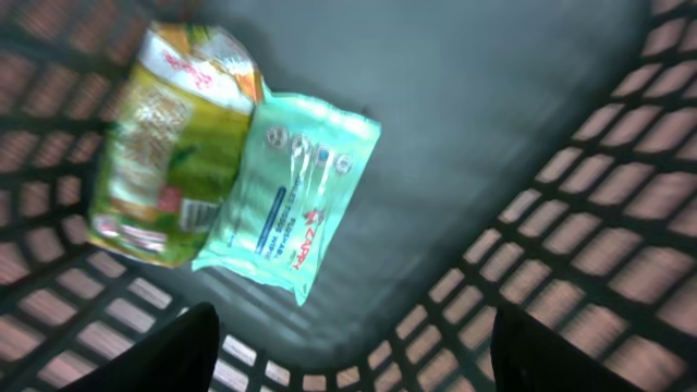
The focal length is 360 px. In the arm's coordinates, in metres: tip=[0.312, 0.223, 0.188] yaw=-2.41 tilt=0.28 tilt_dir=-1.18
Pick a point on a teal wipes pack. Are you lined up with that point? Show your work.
Teal wipes pack: pixel (290, 186)
Going straight down, the gripper lands at: (328, 207)
Offset right in the image ≈ -0.024 m
Offset up in the image ≈ 0.015 m
Image right, in the arm's axes = (cos(yaw), sin(yaw)) = (cos(-2.41), sin(-2.41)) = (-0.744, -0.668)
Image up, in the arm's axes = (-sin(yaw), cos(yaw)) = (0.668, -0.744)
Move = offset right × image right + offset up × image up = -0.024 × (-0.744, -0.668) + 0.015 × (0.668, -0.744) = (0.028, 0.005) m
New position = tip + move = (0.312, 0.223) + (0.028, 0.005) = (0.340, 0.228) m
Length of the move = √(0.028² + 0.005²) = 0.028 m
Lined up (within 0.02 m)? 0.028 ≥ 0.02, so no
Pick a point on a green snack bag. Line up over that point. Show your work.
Green snack bag: pixel (163, 142)
Going straight down, the gripper lands at: (328, 207)
Offset right in the image ≈ -0.094 m
Offset up in the image ≈ 0.043 m
Image right, in the arm's axes = (cos(yaw), sin(yaw)) = (cos(-2.41), sin(-2.41)) = (-0.744, -0.668)
Image up, in the arm's axes = (-sin(yaw), cos(yaw)) = (0.668, -0.744)
Move = offset right × image right + offset up × image up = -0.094 × (-0.744, -0.668) + 0.043 × (0.668, -0.744) = (0.099, 0.031) m
New position = tip + move = (0.312, 0.223) + (0.099, 0.031) = (0.411, 0.254) m
Length of the move = √(0.099² + 0.031²) = 0.104 m
Already lined up (within 0.02 m)? 0.104 ≥ 0.02, so no
